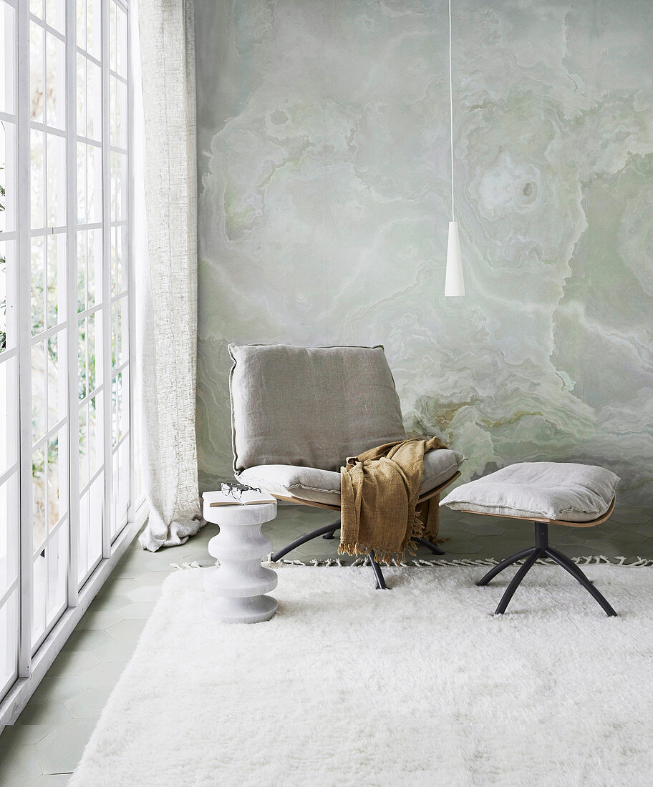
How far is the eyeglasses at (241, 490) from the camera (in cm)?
286.5
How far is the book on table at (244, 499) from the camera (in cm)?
278.7
